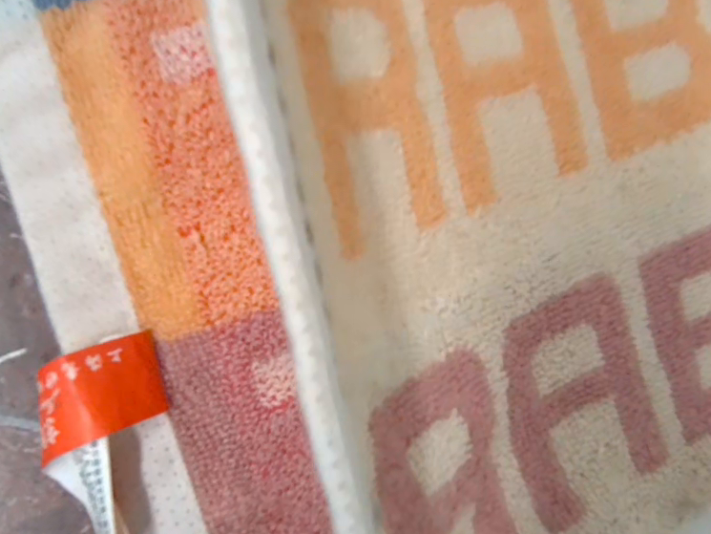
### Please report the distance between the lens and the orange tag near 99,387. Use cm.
11.7 cm

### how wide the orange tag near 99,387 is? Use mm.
15 mm

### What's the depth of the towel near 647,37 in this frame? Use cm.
14.9 cm

